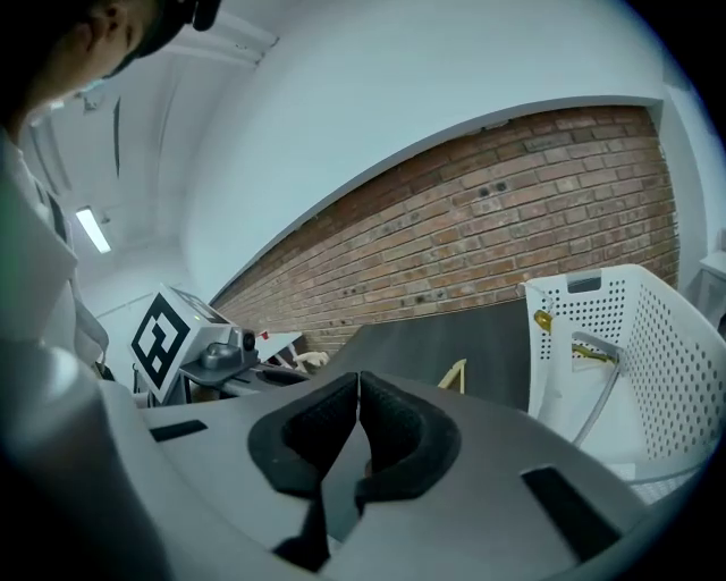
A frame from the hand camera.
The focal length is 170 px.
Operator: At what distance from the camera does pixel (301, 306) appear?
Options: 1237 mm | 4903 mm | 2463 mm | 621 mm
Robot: 1237 mm
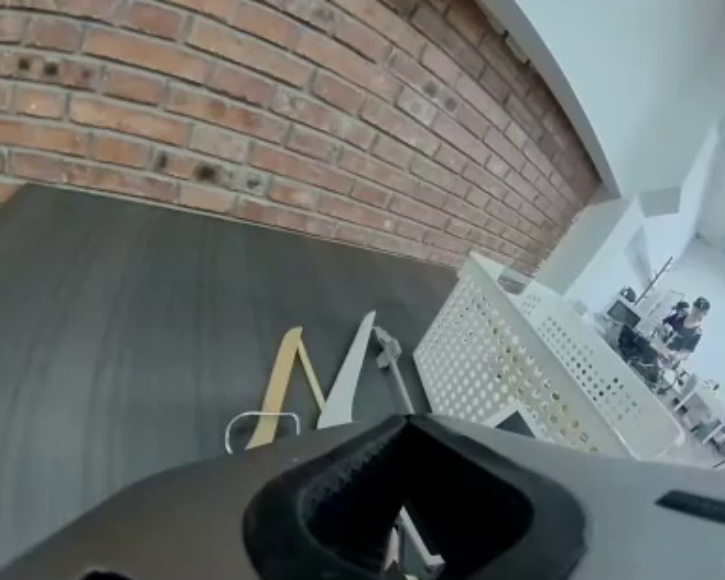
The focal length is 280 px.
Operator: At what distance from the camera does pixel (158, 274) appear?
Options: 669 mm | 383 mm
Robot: 383 mm
